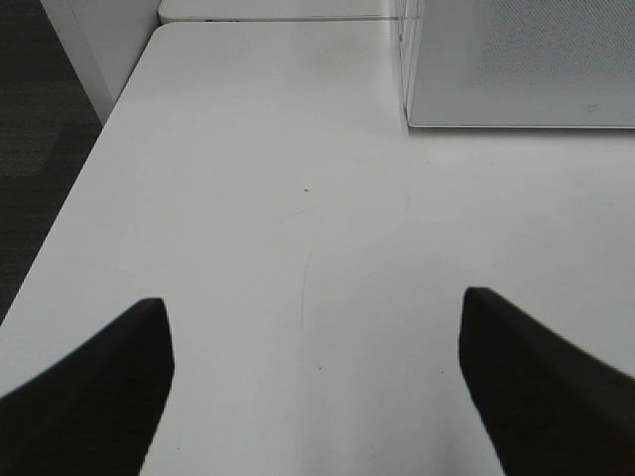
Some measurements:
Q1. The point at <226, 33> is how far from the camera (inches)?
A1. About 27.2 inches

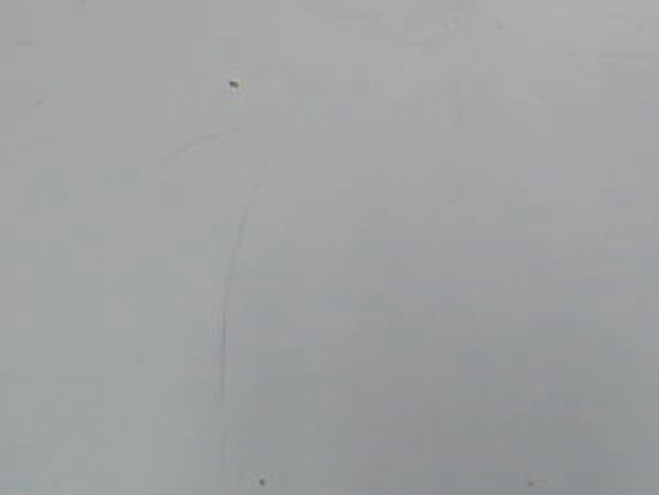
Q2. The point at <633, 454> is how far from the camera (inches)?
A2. About 15.0 inches

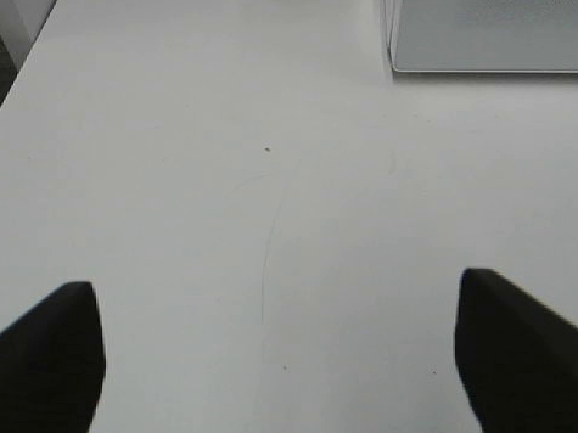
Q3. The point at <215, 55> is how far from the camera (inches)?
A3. About 22.2 inches

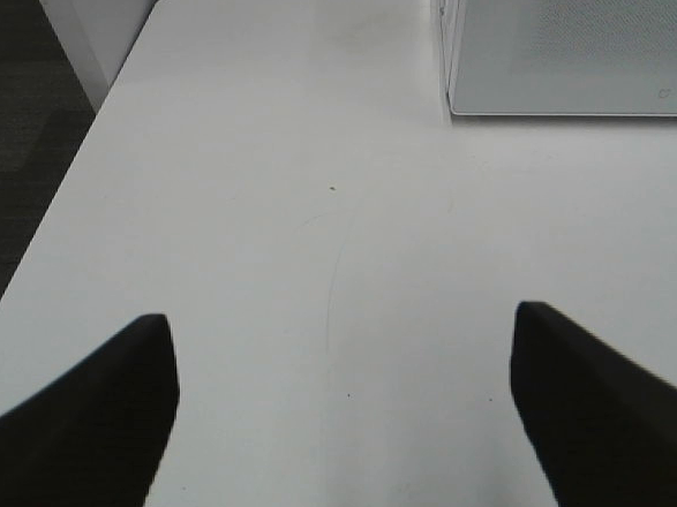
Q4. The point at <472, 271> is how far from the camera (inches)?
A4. About 16.9 inches

